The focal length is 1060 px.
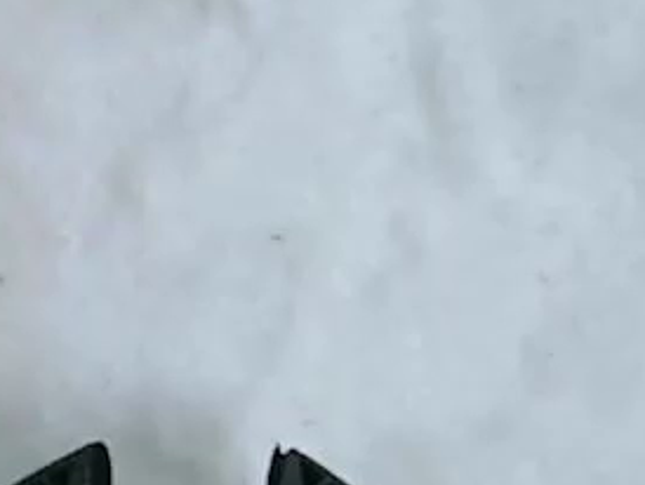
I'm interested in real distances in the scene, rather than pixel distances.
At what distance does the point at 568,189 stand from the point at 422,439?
0.175 feet

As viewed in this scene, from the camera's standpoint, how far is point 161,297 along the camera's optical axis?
179mm

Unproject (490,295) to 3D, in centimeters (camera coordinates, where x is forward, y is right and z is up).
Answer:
(19.8, 3.0, -1.0)

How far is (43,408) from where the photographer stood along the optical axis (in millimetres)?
168

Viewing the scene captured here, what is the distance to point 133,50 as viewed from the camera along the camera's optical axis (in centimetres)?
18.7

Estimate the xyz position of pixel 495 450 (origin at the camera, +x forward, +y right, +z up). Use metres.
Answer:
(0.192, 0.031, -0.037)

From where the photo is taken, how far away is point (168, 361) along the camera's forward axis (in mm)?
176

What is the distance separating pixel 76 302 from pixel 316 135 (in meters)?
0.05

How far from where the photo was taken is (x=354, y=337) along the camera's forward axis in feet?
0.62

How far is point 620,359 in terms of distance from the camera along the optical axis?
200 millimetres

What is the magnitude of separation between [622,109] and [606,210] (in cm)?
2.0

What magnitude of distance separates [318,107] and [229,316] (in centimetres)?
4.2

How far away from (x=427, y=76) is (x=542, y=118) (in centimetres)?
2.3

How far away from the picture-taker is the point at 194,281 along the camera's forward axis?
7.12 inches

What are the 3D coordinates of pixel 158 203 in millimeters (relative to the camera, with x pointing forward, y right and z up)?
(183, -28, 7)

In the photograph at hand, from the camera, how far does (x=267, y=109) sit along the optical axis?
0.630 feet

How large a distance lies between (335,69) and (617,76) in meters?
0.05

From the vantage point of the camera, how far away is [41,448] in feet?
0.55
